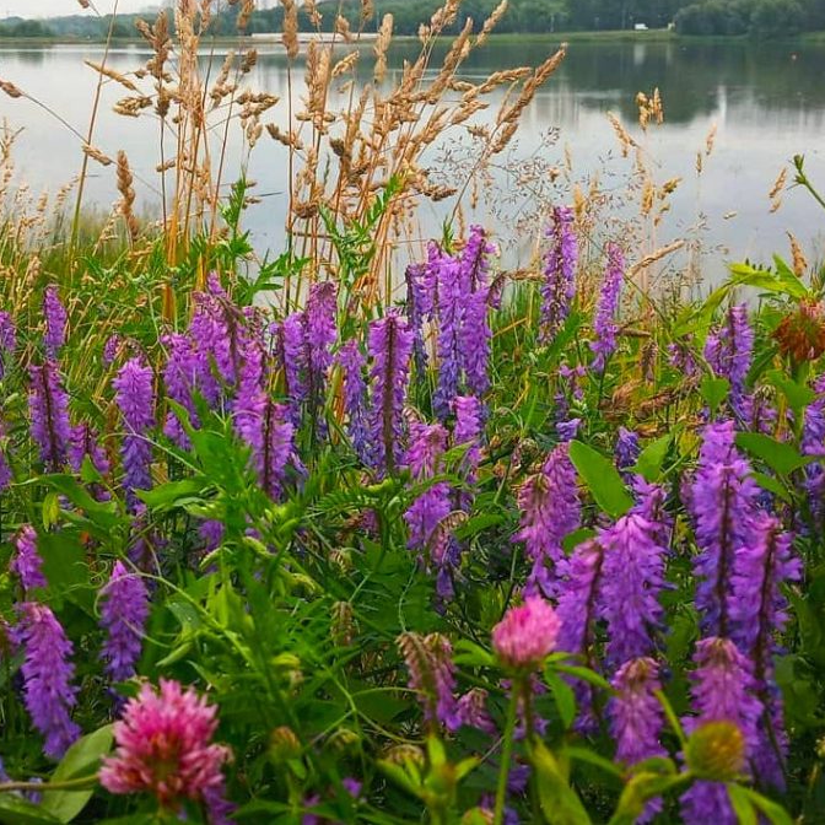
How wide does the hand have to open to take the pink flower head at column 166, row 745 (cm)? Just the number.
2.8
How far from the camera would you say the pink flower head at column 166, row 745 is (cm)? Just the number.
40.2
